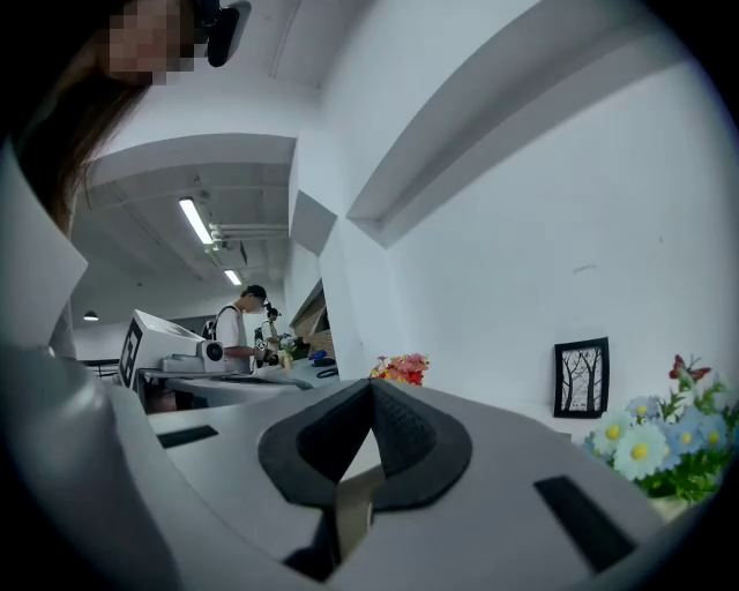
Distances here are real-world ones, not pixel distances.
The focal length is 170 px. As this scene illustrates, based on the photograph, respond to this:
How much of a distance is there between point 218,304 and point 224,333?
440.6cm

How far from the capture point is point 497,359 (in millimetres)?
368

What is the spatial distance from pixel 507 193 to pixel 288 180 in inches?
101.78

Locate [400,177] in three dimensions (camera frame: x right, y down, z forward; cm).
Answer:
(8.9, -38.4, 50.8)

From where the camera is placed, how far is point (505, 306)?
34.9 centimetres

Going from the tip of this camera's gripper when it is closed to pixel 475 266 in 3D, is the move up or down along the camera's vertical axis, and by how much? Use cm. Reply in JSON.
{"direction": "up", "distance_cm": 12.4}

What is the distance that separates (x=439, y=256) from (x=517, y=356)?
1.120 feet

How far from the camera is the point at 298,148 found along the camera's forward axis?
67.6 cm

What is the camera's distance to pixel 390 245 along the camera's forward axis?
696mm

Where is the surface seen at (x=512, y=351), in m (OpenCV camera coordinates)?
(0.327, 0.137, 0.335)

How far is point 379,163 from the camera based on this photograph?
440mm

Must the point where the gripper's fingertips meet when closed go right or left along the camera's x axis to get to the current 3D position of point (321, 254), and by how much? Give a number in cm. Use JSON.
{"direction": "left", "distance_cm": 27.8}

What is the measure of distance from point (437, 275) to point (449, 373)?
0.313 meters

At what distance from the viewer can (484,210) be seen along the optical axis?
1.186 feet

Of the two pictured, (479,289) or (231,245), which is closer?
(479,289)

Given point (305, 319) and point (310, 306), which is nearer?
point (310, 306)

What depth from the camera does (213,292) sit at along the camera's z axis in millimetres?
3944

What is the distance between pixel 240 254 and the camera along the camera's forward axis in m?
2.936

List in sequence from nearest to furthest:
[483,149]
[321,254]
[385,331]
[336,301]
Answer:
[483,149], [385,331], [336,301], [321,254]

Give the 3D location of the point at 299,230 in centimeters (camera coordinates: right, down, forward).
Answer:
(-38.4, -33.2, 84.2)

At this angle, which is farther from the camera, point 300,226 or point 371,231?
point 300,226

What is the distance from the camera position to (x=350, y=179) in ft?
1.980

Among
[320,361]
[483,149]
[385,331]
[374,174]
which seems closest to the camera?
[483,149]

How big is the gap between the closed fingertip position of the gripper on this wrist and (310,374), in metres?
1.264

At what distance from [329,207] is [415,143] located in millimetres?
406

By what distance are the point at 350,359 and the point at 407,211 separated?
0.622 m

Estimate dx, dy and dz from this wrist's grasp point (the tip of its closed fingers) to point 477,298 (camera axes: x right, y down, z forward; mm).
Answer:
(276, -41, 304)
